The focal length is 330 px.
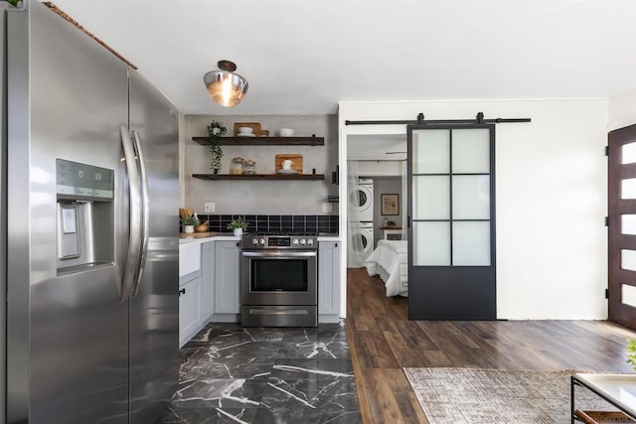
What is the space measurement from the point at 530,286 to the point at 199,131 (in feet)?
13.5

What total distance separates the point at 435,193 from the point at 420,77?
1210 mm

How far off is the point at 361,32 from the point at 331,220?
222cm

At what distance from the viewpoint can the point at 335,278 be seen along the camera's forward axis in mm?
3246

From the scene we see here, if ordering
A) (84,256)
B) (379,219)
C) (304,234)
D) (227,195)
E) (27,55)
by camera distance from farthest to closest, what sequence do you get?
(379,219) → (227,195) → (304,234) → (84,256) → (27,55)

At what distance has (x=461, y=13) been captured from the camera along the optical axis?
1982 mm

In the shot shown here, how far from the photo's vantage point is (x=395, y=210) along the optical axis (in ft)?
26.5

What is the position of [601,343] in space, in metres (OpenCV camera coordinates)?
(2.42, 1.12, 2.80)

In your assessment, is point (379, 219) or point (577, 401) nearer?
point (577, 401)

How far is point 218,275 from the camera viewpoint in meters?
3.28

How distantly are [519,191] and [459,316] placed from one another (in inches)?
57.4

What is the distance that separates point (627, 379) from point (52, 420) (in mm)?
2100

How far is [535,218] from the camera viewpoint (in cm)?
346

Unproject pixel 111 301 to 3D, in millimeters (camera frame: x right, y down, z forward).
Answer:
(-710, 308, 1132)

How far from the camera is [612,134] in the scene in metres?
3.34

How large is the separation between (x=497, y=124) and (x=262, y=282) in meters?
2.94

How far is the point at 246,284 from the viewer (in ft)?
10.6

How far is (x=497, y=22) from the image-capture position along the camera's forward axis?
208 cm

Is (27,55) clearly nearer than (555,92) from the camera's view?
Yes

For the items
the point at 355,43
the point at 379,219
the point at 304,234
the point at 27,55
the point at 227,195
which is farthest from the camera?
the point at 379,219

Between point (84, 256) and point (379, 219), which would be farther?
point (379, 219)

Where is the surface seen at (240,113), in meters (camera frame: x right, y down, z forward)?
(-0.92, -1.17, 3.91)

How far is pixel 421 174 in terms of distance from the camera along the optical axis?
3.52 meters
